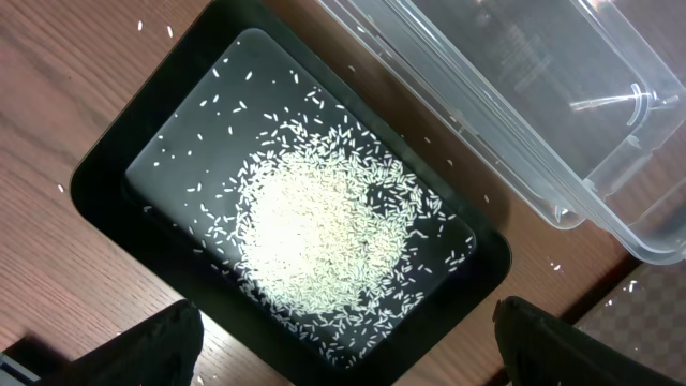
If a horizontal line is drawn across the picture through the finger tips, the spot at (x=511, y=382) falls below it.
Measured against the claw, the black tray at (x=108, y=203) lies left.
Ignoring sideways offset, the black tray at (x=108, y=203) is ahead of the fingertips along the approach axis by 16 cm.
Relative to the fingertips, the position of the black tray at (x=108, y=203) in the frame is higher.
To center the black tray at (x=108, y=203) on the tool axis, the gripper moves 18 cm to the left and 5 cm down.
